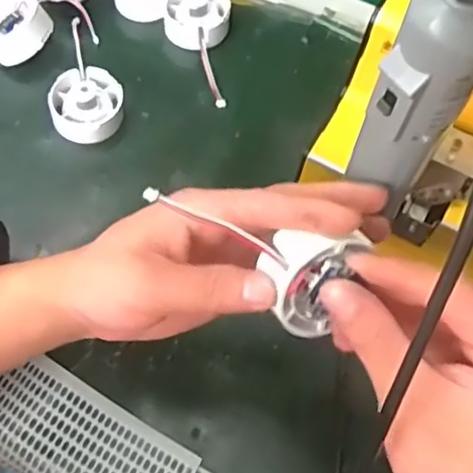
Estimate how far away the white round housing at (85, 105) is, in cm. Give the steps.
Edges: (88, 66), (87, 145)
True size ≈ 6.1 cm
Apparent size = sqrt((88 - 87)^2 + (145 - 66)^2) = 79 px
Focal length ≈ 620 px
Distance = focal length * true size / apparent size = 620 * 6.1 / 79 = 47.9 cm
